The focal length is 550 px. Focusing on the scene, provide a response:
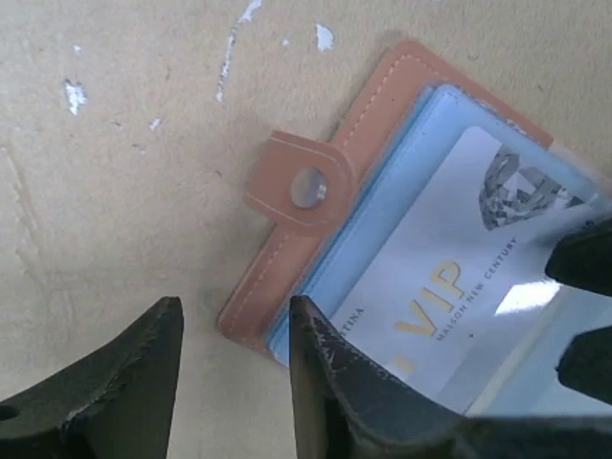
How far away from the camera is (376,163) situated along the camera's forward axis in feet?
0.527

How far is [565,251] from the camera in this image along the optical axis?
153mm

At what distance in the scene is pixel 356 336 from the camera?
0.169m

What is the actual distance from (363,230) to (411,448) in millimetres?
119

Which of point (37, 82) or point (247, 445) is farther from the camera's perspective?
point (247, 445)

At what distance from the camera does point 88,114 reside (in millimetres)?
147

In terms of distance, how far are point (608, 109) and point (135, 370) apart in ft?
0.537

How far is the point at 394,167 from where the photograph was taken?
159 millimetres

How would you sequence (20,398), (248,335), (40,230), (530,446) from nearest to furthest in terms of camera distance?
(530,446), (20,398), (40,230), (248,335)

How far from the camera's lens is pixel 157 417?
4.29 inches

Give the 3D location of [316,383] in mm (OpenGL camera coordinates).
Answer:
(2, -24, -89)

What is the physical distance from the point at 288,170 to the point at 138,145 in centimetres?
4.8

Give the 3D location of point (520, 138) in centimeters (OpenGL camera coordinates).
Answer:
(6.1, 2.6, -16.2)

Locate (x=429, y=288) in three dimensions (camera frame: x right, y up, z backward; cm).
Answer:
(3.7, -1.7, -16.8)

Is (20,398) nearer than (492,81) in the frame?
Yes

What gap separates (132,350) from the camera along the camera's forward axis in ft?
0.325

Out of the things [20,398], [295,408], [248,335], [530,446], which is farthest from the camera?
[248,335]

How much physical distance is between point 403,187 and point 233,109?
2.10 inches

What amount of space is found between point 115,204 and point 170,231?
0.018 m

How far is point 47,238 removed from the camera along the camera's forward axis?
0.507 feet

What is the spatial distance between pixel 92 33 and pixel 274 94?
2.04 inches

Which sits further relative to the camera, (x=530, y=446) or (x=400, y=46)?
(x=400, y=46)

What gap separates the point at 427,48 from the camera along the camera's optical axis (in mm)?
157
